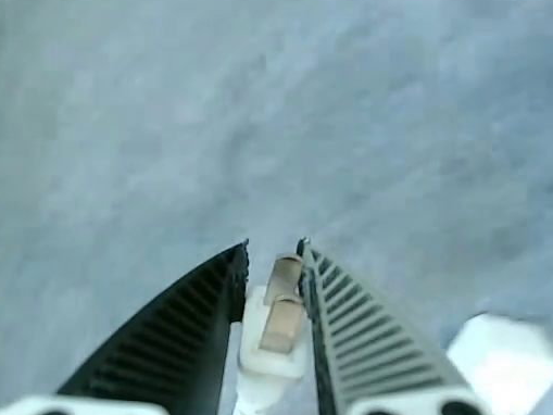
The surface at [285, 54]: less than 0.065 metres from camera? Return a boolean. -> false
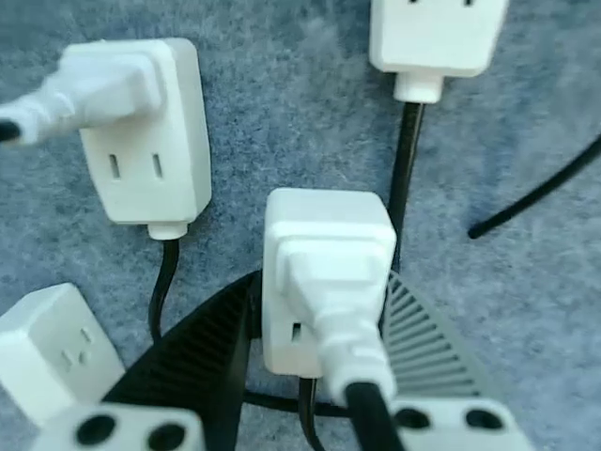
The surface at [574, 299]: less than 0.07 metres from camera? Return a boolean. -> false
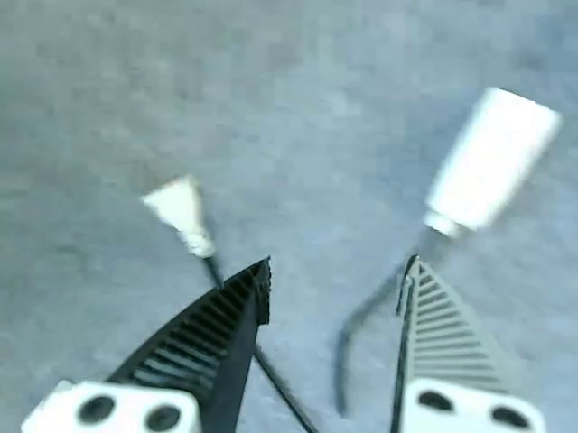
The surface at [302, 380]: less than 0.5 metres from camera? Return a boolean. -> true
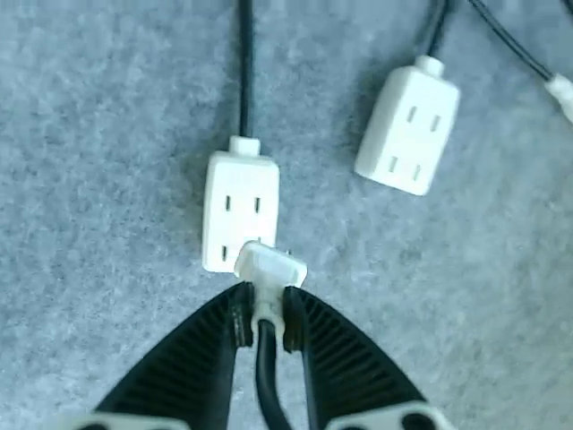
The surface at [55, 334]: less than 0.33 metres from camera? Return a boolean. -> true
